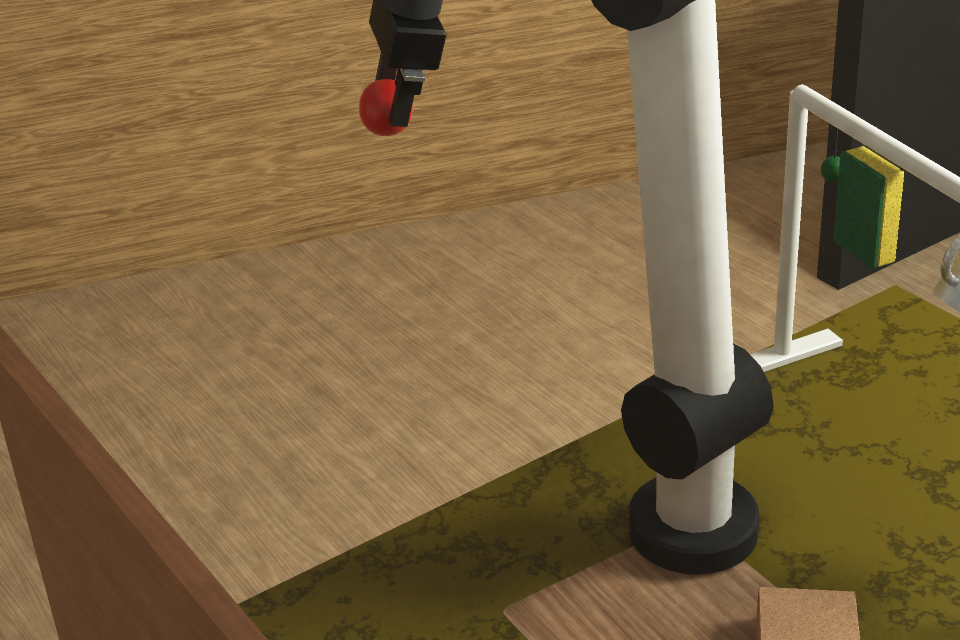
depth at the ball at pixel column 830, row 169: 1.69 m
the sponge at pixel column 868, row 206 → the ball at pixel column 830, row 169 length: 0.09 m
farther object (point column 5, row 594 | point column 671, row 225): point column 5, row 594
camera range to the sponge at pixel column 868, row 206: 1.61 m
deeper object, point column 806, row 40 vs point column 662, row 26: point column 806, row 40
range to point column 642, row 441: 1.56 m
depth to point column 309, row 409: 3.16 m
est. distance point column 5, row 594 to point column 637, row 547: 1.52 m
